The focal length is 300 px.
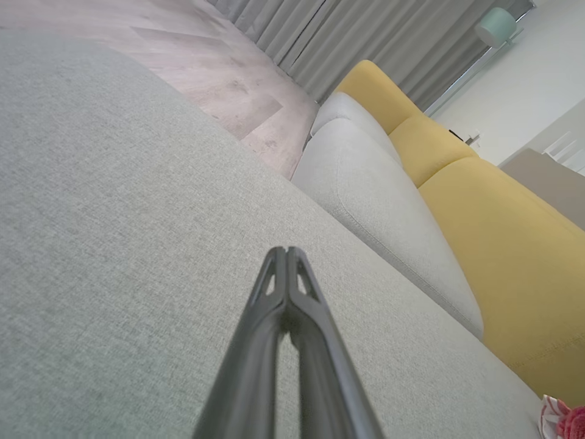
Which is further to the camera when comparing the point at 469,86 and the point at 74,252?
the point at 469,86

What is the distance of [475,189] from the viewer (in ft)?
4.135

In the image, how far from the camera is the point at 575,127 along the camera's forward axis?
158.4 centimetres

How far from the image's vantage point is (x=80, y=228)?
0.156 m

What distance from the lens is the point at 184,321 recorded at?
6.28 inches

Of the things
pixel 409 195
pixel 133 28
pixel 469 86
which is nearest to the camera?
pixel 409 195

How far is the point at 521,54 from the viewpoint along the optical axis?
95.43 inches

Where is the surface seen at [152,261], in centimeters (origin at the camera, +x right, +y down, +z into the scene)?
(-8.2, 2.5, 17.2)

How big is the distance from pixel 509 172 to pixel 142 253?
6.491ft

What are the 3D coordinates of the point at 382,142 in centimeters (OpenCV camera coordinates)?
(52.6, -44.6, 176.9)

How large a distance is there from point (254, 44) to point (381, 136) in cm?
209.3

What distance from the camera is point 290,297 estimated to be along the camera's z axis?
0.077 meters

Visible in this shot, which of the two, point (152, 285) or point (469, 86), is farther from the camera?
point (469, 86)

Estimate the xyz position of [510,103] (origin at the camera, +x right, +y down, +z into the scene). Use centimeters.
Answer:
(149.9, -79.6, 207.5)

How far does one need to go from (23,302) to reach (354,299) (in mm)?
246

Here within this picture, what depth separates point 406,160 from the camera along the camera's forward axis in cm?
197.6

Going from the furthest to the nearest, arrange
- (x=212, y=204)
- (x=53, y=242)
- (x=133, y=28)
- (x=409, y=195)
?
(x=133, y=28) → (x=409, y=195) → (x=212, y=204) → (x=53, y=242)

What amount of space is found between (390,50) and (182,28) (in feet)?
7.278

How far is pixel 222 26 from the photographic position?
8.960ft

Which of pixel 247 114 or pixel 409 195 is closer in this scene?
pixel 409 195

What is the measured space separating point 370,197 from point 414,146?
1524mm

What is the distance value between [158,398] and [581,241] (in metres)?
1.077

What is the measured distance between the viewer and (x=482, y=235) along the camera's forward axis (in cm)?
104.2
